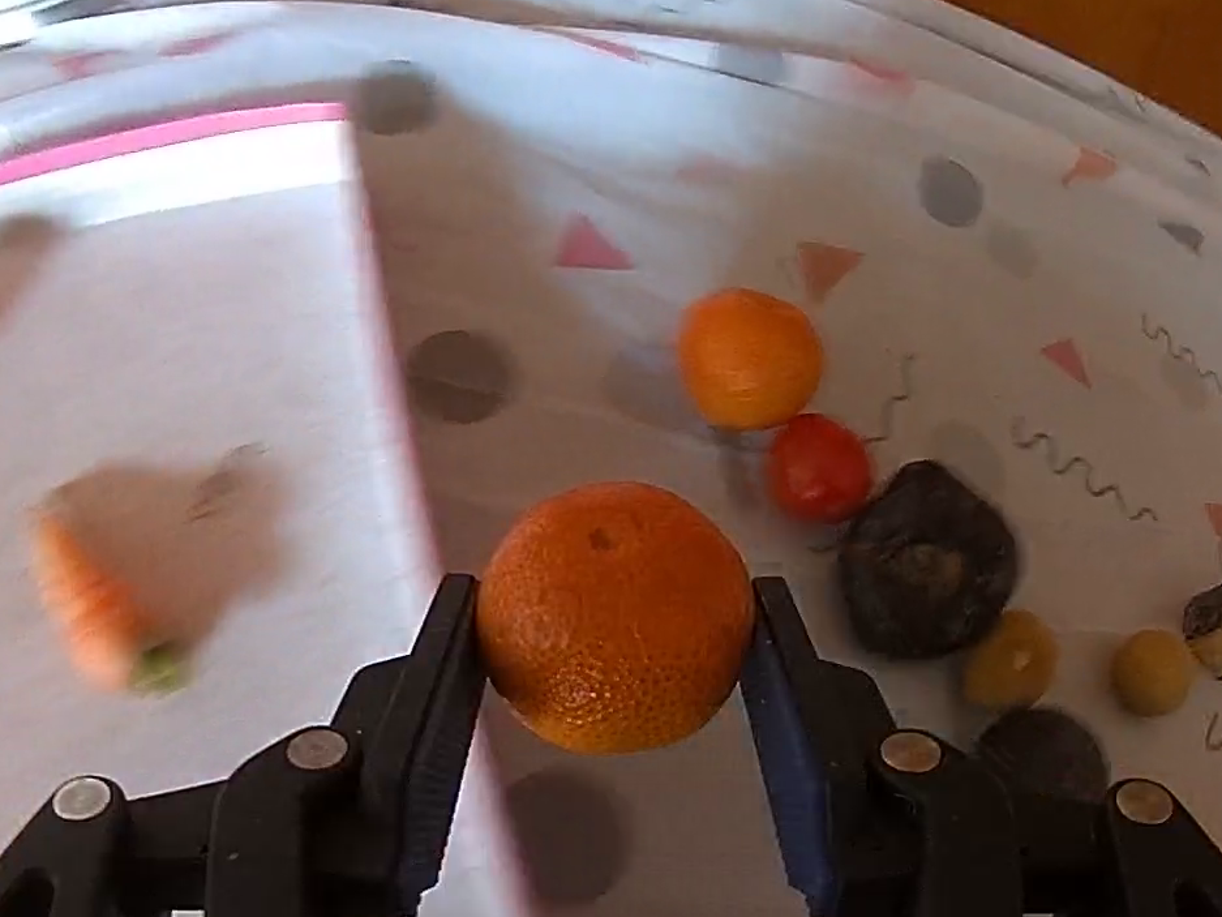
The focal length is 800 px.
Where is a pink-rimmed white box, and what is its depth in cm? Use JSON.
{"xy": [93, 390], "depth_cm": 18.6}
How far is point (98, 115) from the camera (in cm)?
23.1
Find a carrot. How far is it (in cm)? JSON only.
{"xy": [93, 605], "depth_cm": 13.8}
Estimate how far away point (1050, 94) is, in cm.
35.6
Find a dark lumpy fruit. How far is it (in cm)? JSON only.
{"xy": [929, 560], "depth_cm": 18.3}
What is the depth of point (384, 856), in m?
0.06
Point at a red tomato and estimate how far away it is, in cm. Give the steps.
Location: (817, 467)
Edge pixels: (781, 429), (853, 513)
Apparent size = sqrt((853 - 781)^2 + (513 - 429)^2) = 111 px
Physical size: about 2.9 cm
Depth = focal length * physical size / apparent size = 800 * 2.9 / 111 = 20.9 cm
